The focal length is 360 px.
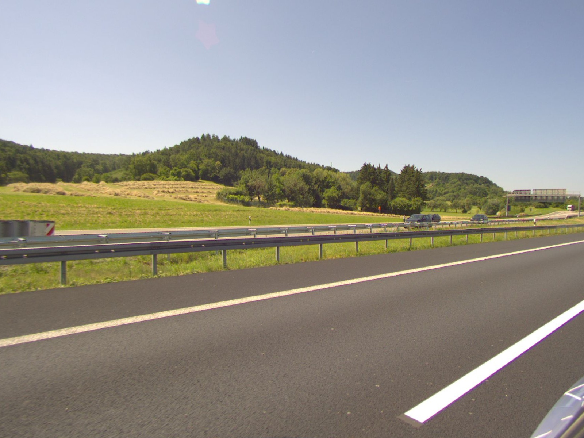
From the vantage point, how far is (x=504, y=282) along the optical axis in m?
8.15

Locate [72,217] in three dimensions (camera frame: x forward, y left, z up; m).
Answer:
(30.27, 18.56, 0.11)

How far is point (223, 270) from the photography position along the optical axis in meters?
10.1

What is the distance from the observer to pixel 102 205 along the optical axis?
33.9 meters

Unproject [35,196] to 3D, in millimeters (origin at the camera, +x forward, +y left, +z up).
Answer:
(32173, 23019, 1923)

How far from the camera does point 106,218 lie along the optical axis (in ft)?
105

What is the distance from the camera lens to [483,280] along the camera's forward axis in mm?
8369

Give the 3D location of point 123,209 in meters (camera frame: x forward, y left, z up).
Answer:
(34.52, 16.15, 0.89)

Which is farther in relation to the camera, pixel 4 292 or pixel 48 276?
pixel 48 276

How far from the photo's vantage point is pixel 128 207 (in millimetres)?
35371

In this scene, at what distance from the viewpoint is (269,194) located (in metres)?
79.5

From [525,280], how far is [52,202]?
115ft

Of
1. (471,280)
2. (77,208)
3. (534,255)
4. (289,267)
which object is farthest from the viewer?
(77,208)

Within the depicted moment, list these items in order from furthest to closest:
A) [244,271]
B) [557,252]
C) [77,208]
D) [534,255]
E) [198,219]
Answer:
[198,219] → [77,208] → [557,252] → [534,255] → [244,271]

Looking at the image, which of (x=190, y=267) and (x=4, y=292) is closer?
(x=4, y=292)

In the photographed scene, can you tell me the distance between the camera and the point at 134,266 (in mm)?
9814

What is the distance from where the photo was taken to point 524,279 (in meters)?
8.75

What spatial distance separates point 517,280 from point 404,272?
249 cm

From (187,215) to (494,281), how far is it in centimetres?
3408

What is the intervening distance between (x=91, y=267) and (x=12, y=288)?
7.57 feet

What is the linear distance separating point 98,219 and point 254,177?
42.3 meters

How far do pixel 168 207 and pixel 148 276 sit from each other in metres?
31.4

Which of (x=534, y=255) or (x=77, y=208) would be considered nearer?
(x=534, y=255)
